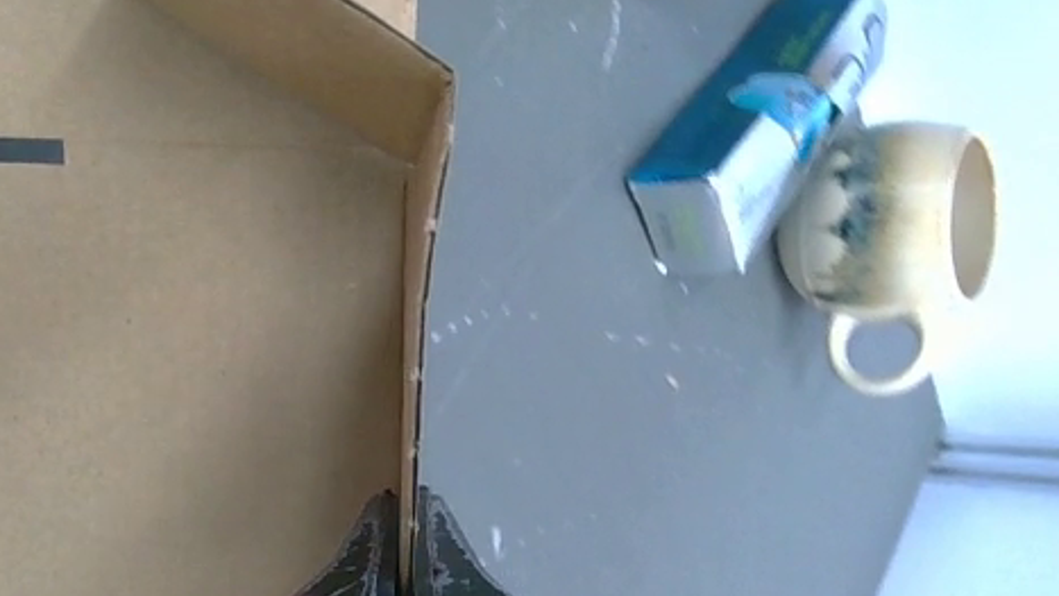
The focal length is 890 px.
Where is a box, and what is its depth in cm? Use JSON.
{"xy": [719, 173], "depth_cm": 36.0}
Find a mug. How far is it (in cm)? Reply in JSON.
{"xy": [887, 234], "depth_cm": 42.0}
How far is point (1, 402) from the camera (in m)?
0.162
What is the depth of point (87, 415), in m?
0.165
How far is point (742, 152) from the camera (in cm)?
37.1
